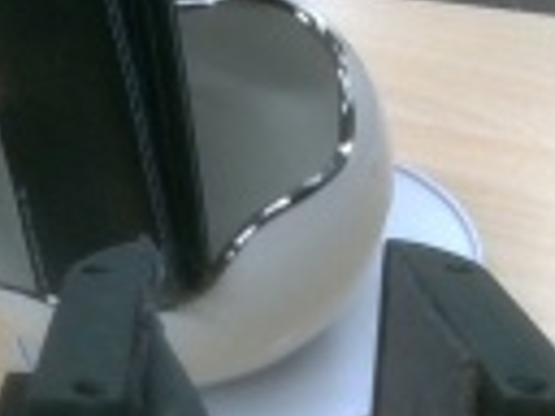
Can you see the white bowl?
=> yes
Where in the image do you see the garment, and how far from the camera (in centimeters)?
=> not in the image
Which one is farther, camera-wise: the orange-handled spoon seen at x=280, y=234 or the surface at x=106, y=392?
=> not in the image
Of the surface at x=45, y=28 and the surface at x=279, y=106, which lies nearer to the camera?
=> the surface at x=45, y=28
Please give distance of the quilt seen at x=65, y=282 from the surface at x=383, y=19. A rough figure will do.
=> not in this picture
